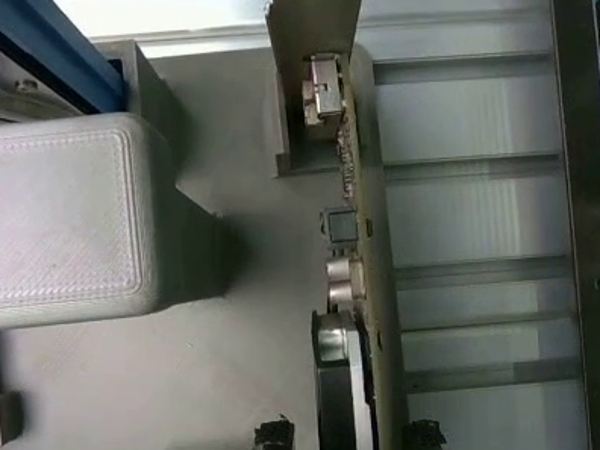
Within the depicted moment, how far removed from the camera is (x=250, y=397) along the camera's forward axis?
0.721ft

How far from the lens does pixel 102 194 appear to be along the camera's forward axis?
83mm

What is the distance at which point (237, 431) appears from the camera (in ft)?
0.717

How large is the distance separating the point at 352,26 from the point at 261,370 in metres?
0.136

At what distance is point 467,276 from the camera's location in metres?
0.226

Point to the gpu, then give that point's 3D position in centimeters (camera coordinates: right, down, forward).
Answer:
(350, 344), at (1.3, 3.0, 14.6)

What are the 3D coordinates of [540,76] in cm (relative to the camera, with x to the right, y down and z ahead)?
(9.3, -5.7, 23.0)

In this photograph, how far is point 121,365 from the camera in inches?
8.66

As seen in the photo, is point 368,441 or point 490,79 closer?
point 368,441

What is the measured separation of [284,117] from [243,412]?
0.109 meters

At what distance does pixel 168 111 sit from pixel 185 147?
1.6 cm

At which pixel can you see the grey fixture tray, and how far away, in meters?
(215,390), 0.220 meters

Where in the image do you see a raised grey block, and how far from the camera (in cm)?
(55, 223), 8.3 cm

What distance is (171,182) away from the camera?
0.099 meters

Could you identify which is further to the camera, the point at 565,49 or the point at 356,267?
the point at 565,49

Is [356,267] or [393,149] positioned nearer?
[356,267]

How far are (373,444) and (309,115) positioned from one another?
0.088 m

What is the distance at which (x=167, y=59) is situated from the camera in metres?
0.232

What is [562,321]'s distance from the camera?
22.3cm

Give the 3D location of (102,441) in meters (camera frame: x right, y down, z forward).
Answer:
(-0.073, 0.080, 0.217)
